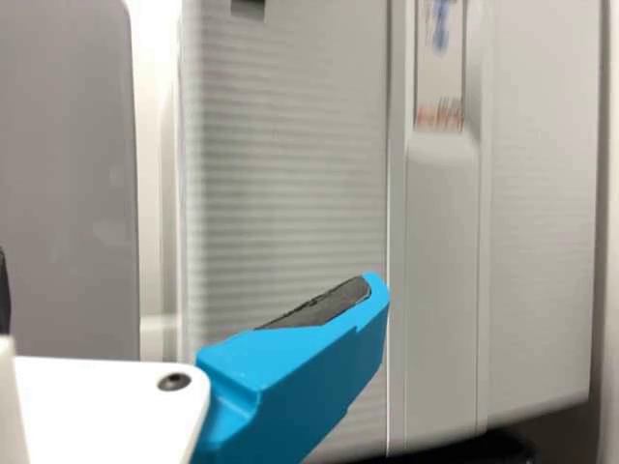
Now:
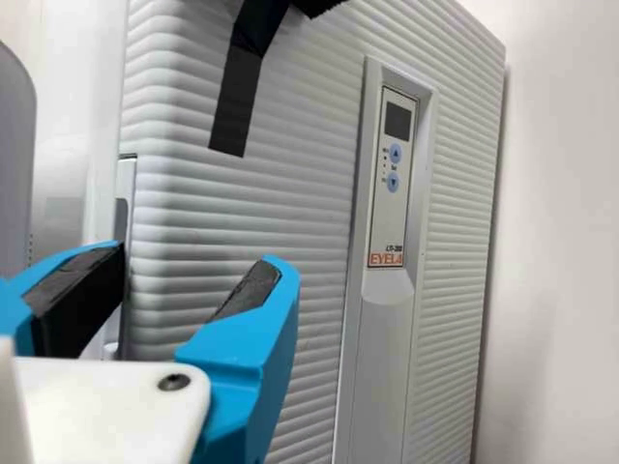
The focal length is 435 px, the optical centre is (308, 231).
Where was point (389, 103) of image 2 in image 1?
out of view
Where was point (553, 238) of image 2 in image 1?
out of view
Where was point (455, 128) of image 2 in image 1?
out of view
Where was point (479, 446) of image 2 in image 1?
[609, 358]
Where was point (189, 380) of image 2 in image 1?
on the gripper
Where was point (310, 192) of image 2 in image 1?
[335, 49]
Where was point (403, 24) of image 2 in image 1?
out of view
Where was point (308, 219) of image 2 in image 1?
[334, 75]
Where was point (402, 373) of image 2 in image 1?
[471, 243]
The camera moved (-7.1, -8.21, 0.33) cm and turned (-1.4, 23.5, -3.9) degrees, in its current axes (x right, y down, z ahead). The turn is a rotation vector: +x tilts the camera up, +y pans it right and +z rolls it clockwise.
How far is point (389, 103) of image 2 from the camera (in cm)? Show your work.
Same point in image 1: out of view, so can't triangulate
Depth by eye ≈ 24.4 cm
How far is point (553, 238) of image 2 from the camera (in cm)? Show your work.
Same point in image 1: out of view, so can't triangulate
Depth by eye ≈ 31.2 cm
